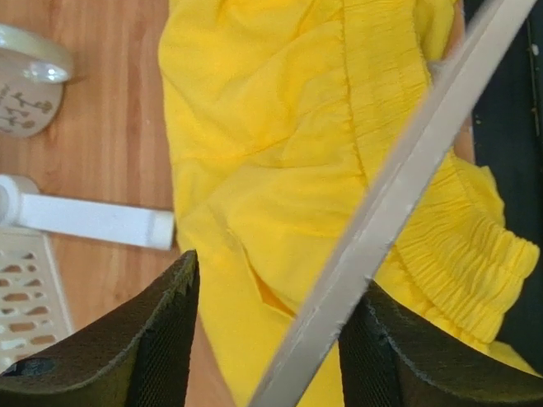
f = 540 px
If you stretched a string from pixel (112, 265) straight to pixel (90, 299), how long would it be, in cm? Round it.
Around 4 cm.
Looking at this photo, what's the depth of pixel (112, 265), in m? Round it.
The camera is 0.44 m from pixel (112, 265).
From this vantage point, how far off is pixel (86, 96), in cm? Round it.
It's about 48 cm away.
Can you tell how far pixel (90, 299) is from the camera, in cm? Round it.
It's 45 cm away.
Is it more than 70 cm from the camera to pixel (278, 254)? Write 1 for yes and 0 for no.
0
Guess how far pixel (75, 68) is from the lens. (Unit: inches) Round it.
About 19 in from the camera.
